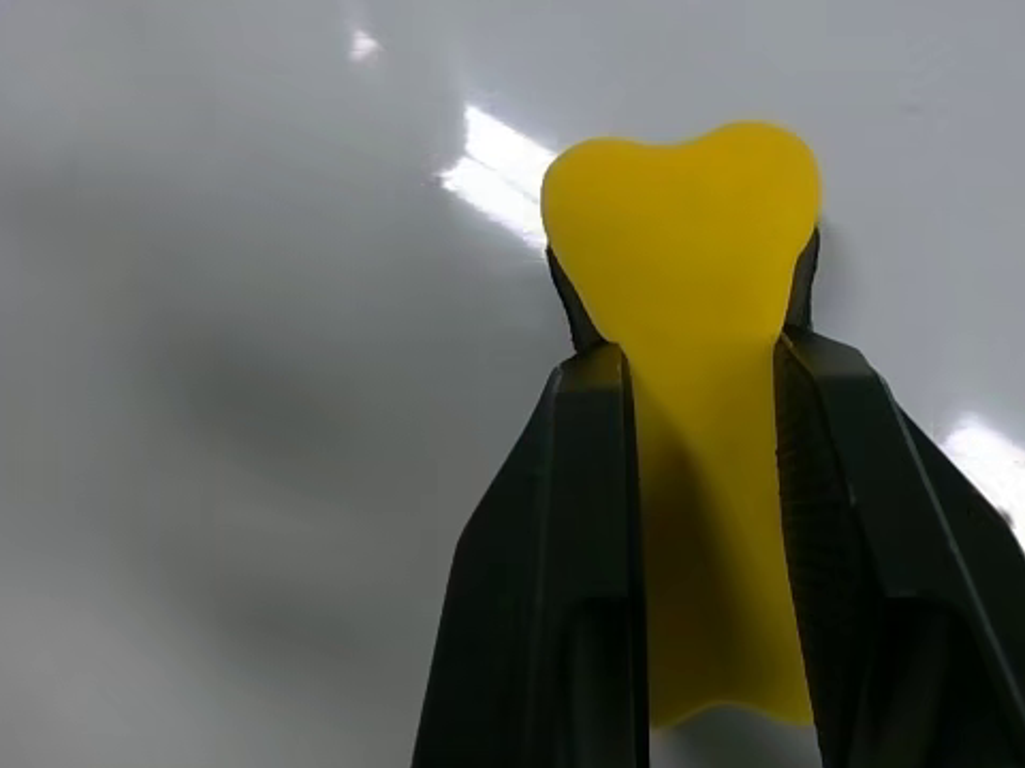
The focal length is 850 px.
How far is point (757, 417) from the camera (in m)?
0.097
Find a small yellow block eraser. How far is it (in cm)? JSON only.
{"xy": [675, 237], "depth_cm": 10.5}
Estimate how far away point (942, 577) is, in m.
0.062
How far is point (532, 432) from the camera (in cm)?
7.6
